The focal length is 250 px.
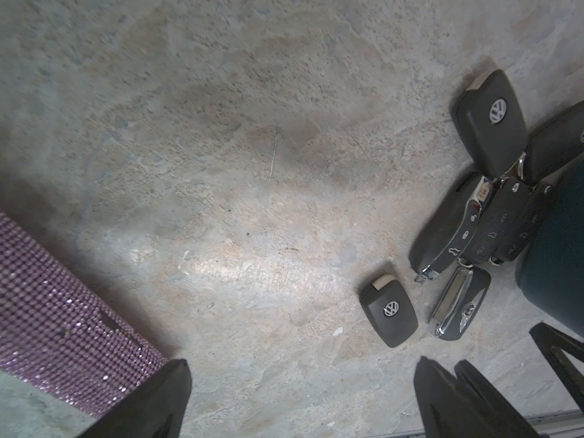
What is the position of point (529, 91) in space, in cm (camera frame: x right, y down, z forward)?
(16.2, -8.1, 16.3)

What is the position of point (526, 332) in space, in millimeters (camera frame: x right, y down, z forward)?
(279, 126, 271)

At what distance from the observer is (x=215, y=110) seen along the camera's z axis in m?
0.120

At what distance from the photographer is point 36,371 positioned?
0.339 ft

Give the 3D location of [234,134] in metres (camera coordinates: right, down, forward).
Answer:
(-0.028, -0.039, 0.126)

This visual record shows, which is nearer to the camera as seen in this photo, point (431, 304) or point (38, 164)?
point (38, 164)

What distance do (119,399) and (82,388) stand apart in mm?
17

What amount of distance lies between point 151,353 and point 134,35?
141mm

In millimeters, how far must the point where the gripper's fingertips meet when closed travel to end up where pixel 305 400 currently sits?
145

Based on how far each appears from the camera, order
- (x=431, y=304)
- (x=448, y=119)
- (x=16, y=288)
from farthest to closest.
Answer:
(x=431, y=304)
(x=448, y=119)
(x=16, y=288)

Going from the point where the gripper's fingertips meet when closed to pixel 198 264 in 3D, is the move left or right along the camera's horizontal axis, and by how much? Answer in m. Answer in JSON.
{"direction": "left", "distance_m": 0.058}

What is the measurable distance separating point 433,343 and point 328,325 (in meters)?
0.127

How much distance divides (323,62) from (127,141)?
99 mm

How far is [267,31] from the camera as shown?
11.5 cm

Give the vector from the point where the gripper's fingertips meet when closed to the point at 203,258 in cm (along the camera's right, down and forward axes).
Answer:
(-5.5, -3.3, 4.9)

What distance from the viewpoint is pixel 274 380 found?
0.616ft

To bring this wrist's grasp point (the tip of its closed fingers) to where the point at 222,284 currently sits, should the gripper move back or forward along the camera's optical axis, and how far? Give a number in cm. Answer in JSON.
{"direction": "forward", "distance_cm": 5.7}

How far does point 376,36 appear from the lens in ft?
0.418

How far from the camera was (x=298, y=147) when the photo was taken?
136mm

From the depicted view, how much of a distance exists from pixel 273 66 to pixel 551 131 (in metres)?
0.192

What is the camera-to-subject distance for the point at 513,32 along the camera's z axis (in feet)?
0.478

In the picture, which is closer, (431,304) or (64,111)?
(64,111)

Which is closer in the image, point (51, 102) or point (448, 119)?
point (51, 102)

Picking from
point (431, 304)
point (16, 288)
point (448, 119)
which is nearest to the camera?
point (16, 288)

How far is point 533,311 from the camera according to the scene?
0.260m

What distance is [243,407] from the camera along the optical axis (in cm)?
18.8

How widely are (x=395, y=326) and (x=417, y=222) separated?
0.075m
